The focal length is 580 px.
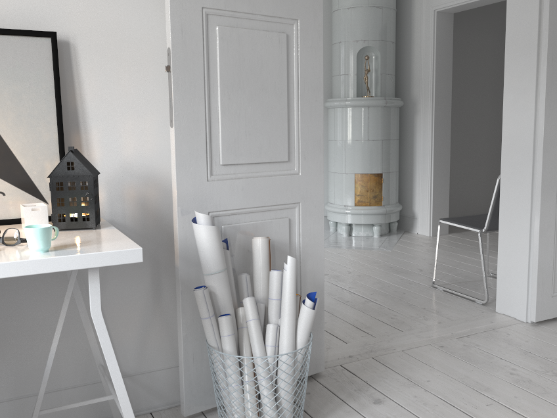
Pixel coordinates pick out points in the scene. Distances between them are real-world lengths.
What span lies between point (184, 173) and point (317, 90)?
0.67m

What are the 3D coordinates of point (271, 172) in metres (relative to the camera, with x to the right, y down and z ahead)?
(-0.03, -0.14, 2.27)

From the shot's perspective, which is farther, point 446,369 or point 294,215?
point 446,369

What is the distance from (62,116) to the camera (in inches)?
78.6

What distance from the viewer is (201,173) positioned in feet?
6.85

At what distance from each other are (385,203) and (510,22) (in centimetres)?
270

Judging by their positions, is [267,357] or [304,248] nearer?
[267,357]

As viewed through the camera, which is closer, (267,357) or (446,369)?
(267,357)

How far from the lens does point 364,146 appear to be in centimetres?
549

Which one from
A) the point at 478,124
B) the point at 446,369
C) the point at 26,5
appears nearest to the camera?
the point at 26,5

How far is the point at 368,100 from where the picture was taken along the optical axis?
17.7 feet

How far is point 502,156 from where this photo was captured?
3.22 metres

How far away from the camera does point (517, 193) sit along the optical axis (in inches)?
124

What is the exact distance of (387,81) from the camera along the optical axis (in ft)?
18.1

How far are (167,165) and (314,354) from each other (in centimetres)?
101

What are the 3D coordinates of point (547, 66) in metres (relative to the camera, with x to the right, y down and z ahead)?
(1.36, -0.72, 2.91)

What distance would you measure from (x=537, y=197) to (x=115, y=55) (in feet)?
7.23

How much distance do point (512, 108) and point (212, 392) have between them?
85.3 inches

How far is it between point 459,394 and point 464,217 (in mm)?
1783

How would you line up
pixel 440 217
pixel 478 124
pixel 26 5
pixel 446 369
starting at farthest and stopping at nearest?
pixel 478 124 > pixel 440 217 > pixel 446 369 > pixel 26 5

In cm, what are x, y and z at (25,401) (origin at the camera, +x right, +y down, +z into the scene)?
(-88, 67, 206)

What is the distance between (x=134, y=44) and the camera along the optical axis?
207cm

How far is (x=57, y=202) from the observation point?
5.93 feet
